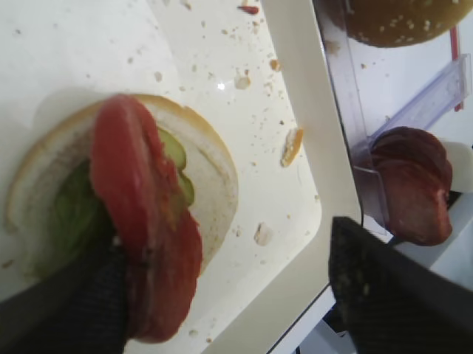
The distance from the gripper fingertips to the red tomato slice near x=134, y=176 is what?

44mm

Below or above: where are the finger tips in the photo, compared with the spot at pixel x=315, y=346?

above

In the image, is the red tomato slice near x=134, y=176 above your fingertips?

yes

